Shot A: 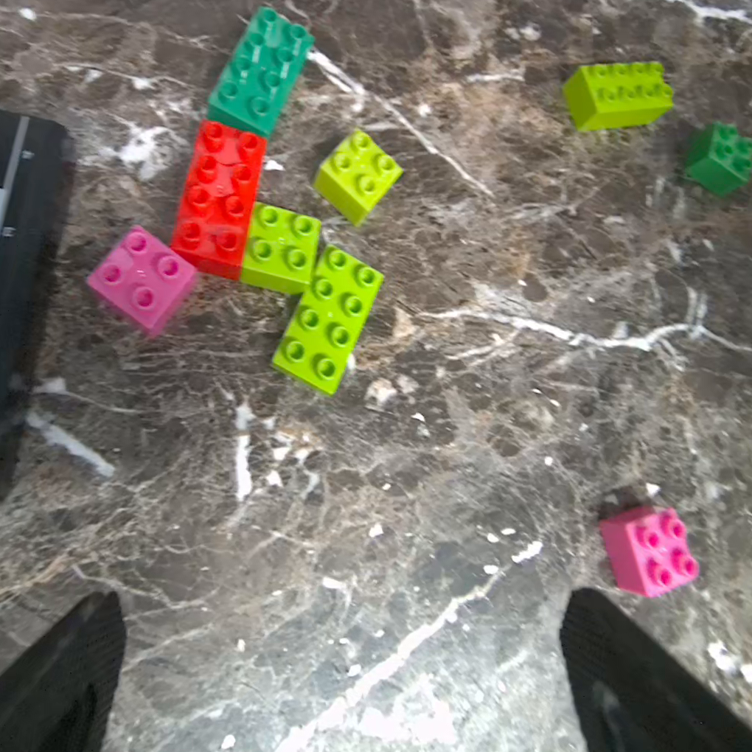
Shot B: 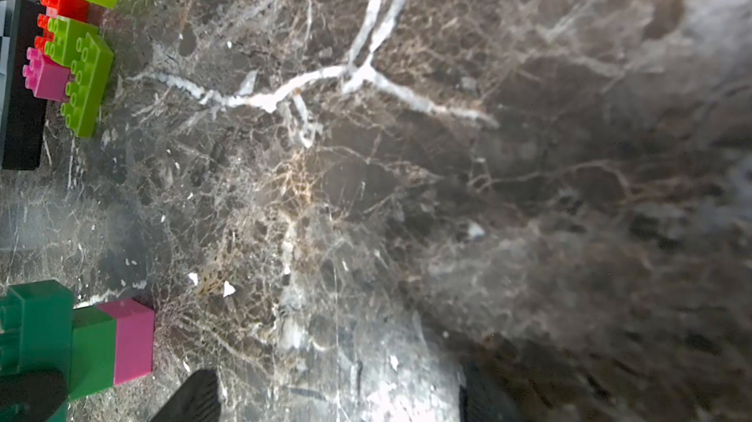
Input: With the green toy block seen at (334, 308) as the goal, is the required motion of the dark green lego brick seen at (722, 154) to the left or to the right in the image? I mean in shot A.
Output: left
